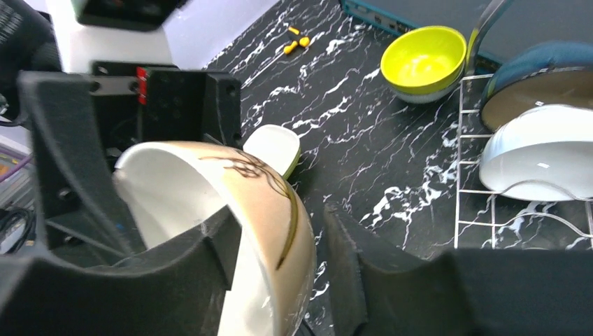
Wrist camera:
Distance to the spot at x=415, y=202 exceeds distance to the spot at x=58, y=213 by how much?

approx. 10.3 in

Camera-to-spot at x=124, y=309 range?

approx. 2.0 in

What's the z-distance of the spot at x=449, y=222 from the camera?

approx. 15.3 in

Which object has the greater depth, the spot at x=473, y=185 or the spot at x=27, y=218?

the spot at x=27, y=218

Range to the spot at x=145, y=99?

approx. 6.7 in

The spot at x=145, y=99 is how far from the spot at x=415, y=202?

approx. 14.1 in

